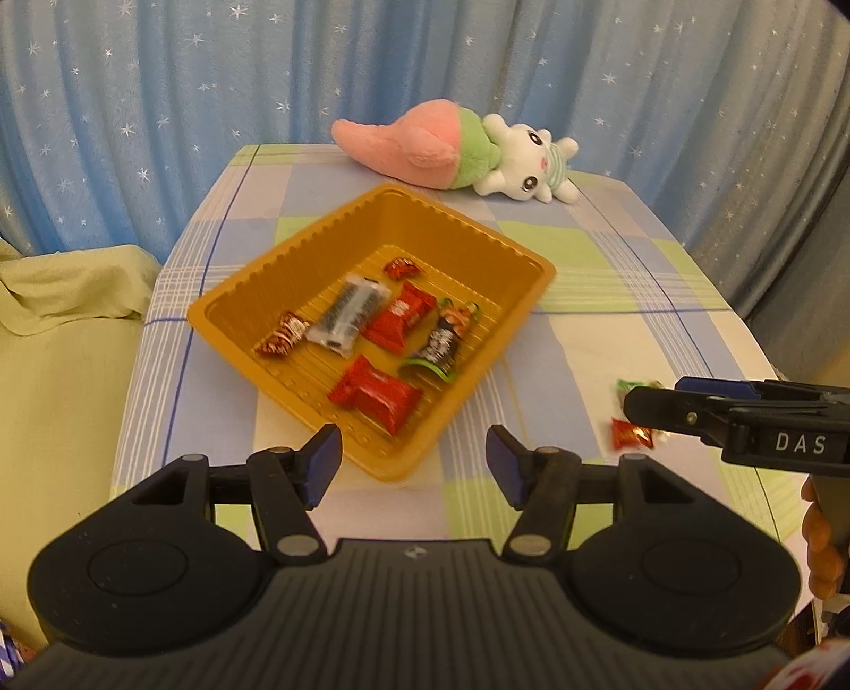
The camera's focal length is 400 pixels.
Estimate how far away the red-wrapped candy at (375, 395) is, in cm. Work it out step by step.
Real size ≈ 6.0 cm
Endpoints: (342, 376), (408, 415)
Size in pixels = √((408 - 342)² + (415 - 376)²) = 77 px
Distance = focal length × real size / size in pixels = 400 × 6.0 / 77 = 31.2 cm
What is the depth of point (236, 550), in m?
0.055
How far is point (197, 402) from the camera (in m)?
0.296
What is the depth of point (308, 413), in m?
0.239
